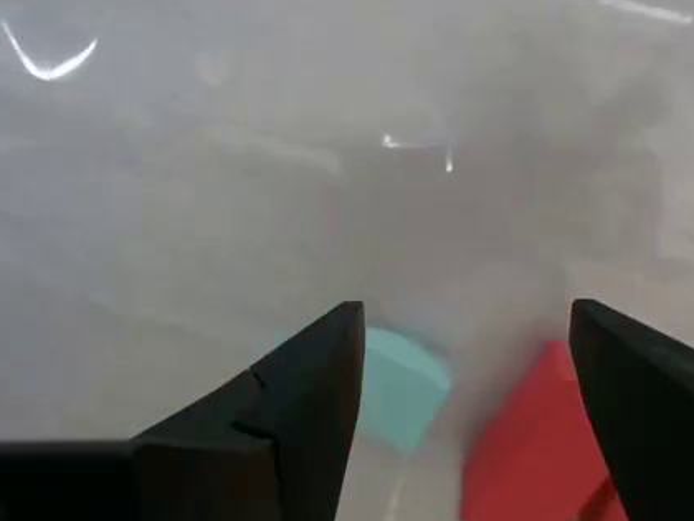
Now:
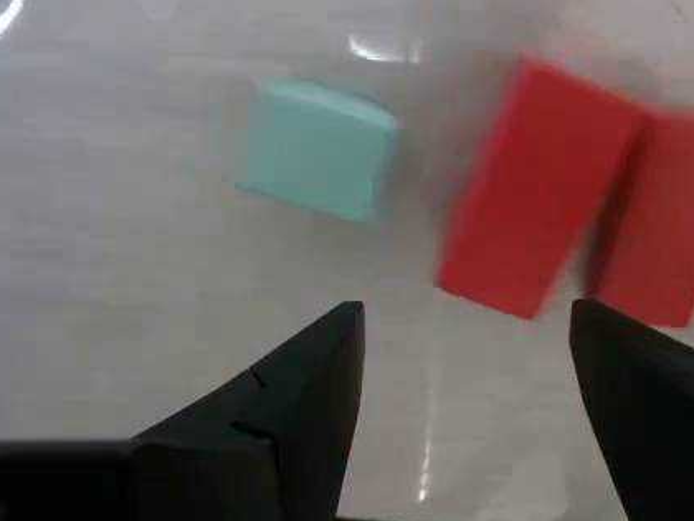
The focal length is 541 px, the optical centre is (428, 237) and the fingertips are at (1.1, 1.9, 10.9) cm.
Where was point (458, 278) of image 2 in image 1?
[480, 513]
